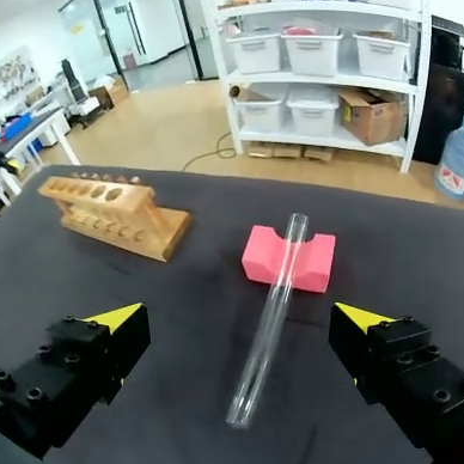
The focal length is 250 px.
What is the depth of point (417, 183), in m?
1.296
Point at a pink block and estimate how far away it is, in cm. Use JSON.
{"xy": [317, 261], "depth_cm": 20.8}
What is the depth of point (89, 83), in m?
3.570
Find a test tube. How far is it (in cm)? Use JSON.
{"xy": [267, 324], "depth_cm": 21.5}
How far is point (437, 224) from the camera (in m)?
0.252
